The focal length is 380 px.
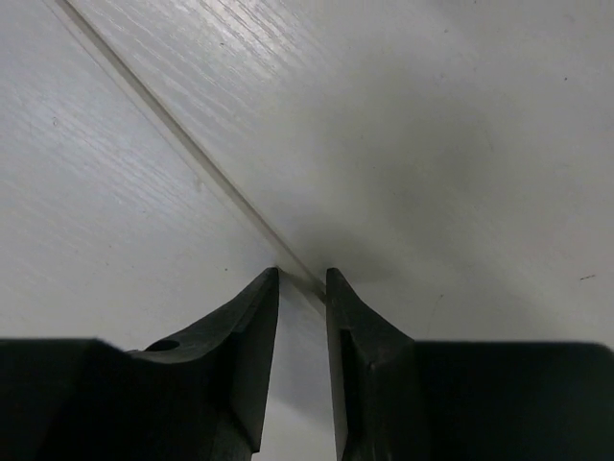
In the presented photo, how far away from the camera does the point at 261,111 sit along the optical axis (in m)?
0.128

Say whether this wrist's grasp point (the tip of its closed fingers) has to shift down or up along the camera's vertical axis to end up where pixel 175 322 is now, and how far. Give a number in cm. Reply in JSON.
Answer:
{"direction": "down", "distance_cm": 2.1}

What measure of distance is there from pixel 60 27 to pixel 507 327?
0.198 metres

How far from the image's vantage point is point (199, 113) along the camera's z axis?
0.129 m

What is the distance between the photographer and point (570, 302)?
152mm

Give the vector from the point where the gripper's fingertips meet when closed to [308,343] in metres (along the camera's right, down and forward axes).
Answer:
(0.003, 0.031, 0.013)

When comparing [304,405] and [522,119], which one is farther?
[304,405]

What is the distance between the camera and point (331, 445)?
0.602 feet

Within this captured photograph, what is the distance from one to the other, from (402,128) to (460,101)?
0.021 meters

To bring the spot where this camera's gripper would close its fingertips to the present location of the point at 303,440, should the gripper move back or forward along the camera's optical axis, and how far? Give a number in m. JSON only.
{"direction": "forward", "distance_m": 0.033}

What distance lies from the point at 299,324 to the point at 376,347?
89 millimetres

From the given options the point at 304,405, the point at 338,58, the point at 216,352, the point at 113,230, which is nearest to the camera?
the point at 216,352

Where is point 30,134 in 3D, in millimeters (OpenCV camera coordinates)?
(-101, -33, 132)

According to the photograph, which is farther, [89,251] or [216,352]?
[89,251]

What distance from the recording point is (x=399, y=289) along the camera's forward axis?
15.2 centimetres

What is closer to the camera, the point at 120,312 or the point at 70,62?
the point at 70,62

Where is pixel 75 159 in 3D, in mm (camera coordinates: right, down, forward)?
(-87, -25, 135)

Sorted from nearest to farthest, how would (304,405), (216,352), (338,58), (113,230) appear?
(216,352) < (338,58) < (113,230) < (304,405)

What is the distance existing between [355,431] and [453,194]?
0.314ft

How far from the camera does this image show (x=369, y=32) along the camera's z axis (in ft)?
0.390

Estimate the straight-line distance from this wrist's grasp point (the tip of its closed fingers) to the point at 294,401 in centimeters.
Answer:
6.6

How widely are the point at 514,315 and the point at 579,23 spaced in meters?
0.107

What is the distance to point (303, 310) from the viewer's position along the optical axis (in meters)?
0.156

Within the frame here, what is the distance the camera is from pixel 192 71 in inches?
4.88

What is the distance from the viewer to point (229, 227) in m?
0.143

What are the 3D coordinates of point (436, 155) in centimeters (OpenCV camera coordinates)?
(4.3, -2.6, 13.2)

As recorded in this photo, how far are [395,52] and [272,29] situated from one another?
40 mm
